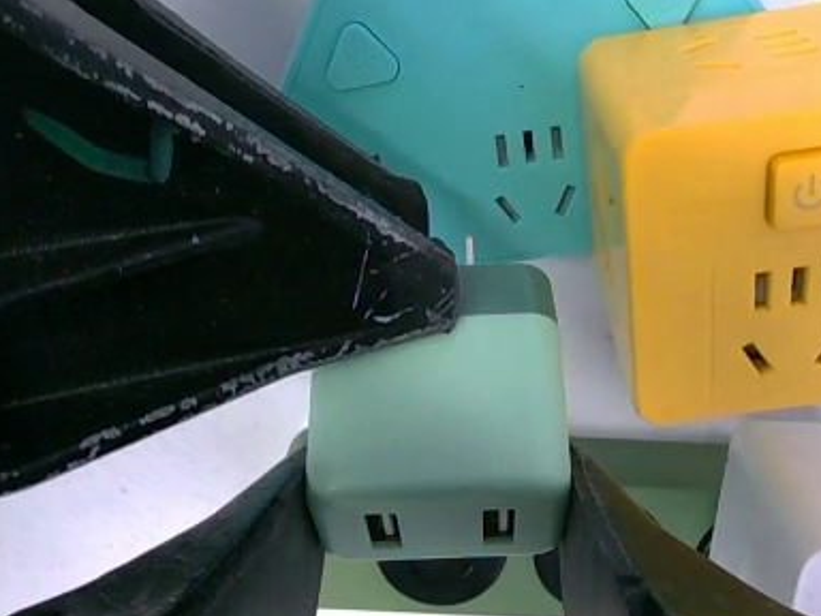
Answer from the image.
(1) Suppose this photo were printed on window glass so it reads correctly from indoors. Seen from indoors, is the yellow cube socket block located at (789, 161) to the right or left of the teal power strip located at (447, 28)?
1. left 2. right
Solution: 2.
(2) Turn this photo 90° to the right: does the teal power strip end up above or below the yellow cube socket block located at (789, 161)?
1. below 2. above
Solution: 2.
